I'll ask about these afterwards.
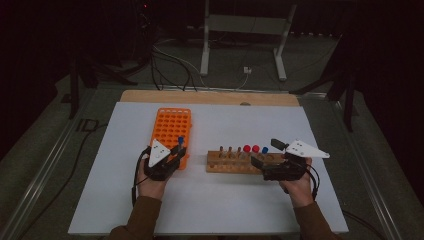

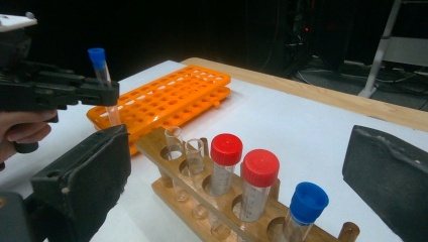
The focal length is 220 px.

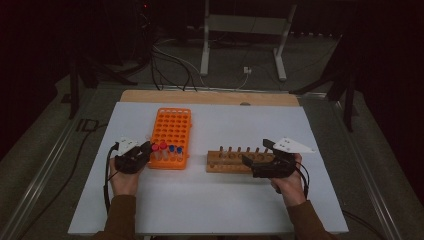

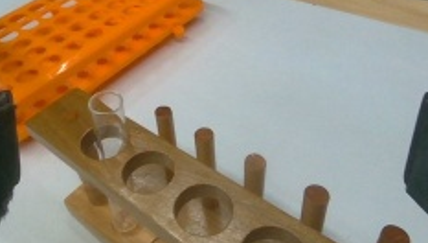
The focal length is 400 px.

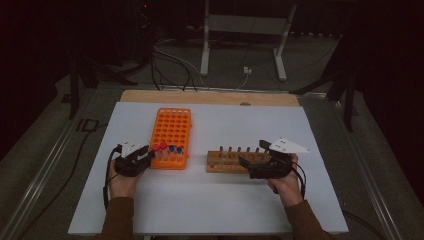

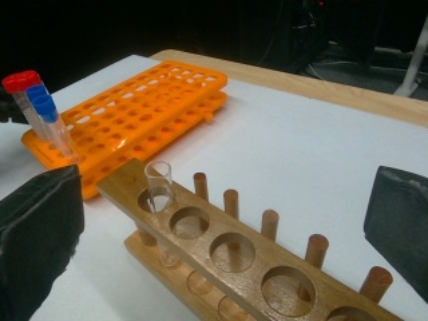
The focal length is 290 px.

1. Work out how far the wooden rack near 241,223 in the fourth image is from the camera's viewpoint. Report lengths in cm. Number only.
15.2
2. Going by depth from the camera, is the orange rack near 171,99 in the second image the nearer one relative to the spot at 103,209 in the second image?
no
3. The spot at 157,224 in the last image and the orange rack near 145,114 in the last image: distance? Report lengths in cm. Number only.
19.6
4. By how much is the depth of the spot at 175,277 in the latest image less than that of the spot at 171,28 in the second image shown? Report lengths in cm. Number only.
123.5
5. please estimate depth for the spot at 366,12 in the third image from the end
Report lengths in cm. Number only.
44.0
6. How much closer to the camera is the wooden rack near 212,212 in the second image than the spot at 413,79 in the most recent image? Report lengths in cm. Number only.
132.6
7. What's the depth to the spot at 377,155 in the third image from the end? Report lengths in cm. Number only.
28.0
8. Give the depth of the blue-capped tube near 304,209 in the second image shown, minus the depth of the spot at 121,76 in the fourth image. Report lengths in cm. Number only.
-24.7
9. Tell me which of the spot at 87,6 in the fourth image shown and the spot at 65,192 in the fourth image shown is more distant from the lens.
spot at 87,6 in the fourth image shown
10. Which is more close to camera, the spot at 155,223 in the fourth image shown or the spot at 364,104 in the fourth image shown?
spot at 155,223 in the fourth image shown
